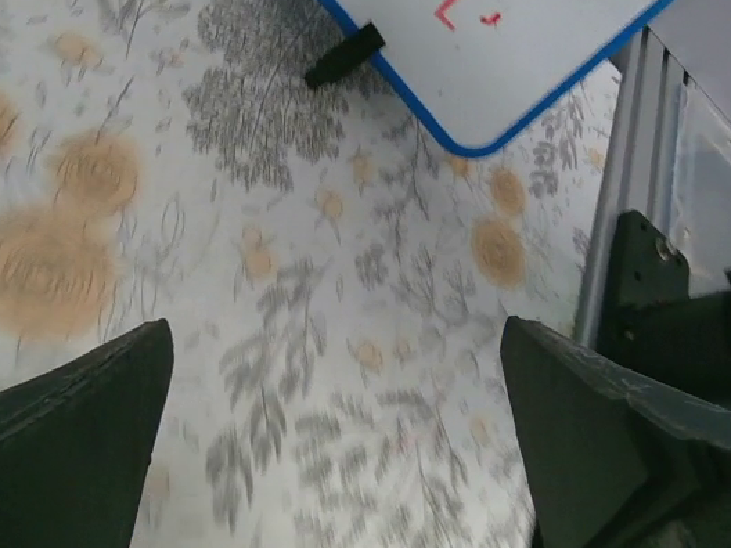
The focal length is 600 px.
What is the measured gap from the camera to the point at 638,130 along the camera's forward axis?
0.451 m

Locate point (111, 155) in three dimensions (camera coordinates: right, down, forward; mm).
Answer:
(-93, -43, 212)

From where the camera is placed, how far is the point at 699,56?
1.710 ft

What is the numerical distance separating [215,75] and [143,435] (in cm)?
17.0

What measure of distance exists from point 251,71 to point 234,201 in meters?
0.064

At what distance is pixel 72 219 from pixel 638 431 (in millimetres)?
184

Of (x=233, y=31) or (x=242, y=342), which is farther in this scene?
(x=233, y=31)

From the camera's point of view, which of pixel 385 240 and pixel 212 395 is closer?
pixel 212 395

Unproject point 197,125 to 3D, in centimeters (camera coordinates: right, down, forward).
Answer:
(-6.8, -6.0, 23.6)

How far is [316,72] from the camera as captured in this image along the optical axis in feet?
0.876

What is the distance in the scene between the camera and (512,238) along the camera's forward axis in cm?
33.0

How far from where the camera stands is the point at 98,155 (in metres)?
0.209

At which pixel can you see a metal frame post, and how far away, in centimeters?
(620, 198), 40.6 centimeters

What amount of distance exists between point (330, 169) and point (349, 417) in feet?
0.360

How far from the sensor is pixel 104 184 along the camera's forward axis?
208 mm

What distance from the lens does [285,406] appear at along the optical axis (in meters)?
0.226

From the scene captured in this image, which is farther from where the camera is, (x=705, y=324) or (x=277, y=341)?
(x=705, y=324)

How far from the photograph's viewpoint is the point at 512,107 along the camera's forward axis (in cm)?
28.2

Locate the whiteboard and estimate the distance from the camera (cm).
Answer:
(530, 18), 27.3 cm
